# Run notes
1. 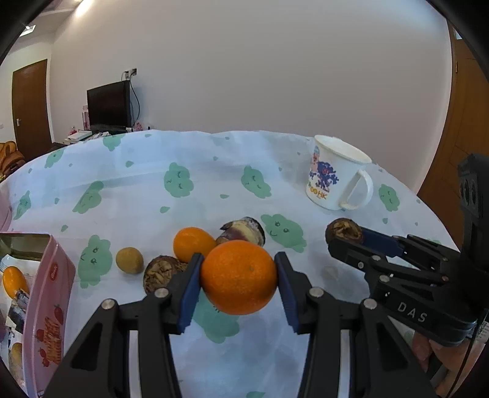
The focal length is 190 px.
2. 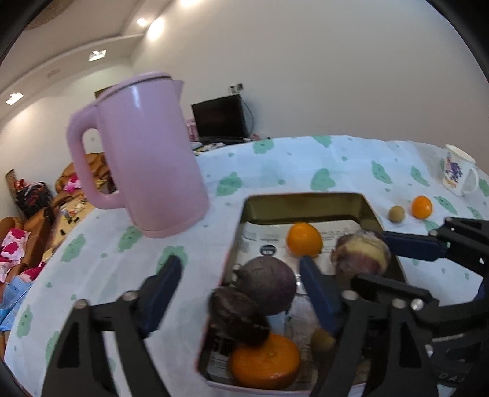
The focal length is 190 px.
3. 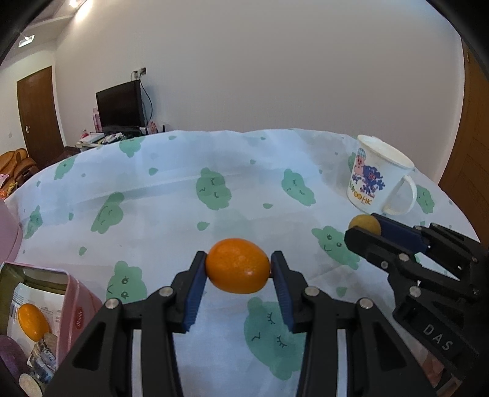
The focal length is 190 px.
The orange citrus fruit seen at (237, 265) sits 0.100 m from the camera.
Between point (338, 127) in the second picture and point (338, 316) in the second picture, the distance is 1.445 m.
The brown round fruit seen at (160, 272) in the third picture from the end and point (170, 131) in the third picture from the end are 0.248 m apart.
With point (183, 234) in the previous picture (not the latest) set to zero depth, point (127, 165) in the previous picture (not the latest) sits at -0.051 m.
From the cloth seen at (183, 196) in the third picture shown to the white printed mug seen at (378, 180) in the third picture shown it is 0.259 m.
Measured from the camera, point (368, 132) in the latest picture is 0.871 m away.
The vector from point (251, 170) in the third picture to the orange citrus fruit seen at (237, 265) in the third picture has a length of 0.184 m.
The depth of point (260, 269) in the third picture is 0.103 m.
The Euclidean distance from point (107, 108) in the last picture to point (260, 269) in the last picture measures 2.108 m.
